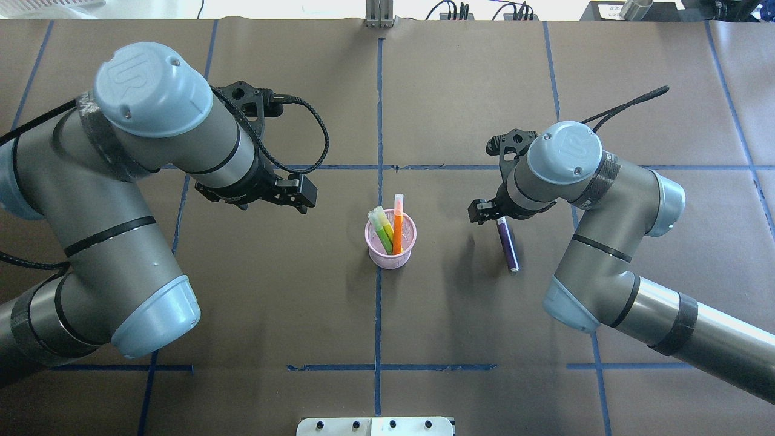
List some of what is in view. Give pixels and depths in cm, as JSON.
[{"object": "metal cup", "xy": [633, 10], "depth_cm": 107.7}, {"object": "aluminium frame post", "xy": [379, 13], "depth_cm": 99.2}]
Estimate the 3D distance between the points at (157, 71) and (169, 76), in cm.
1.1
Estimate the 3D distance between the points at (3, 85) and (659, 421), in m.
1.514
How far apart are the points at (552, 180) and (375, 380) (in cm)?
46.2
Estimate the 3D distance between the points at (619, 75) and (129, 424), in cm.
121.5
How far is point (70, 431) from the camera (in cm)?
71.3
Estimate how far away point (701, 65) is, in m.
0.995
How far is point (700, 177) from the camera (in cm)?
89.7
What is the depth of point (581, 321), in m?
0.528
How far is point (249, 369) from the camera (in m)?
0.754
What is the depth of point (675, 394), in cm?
74.6
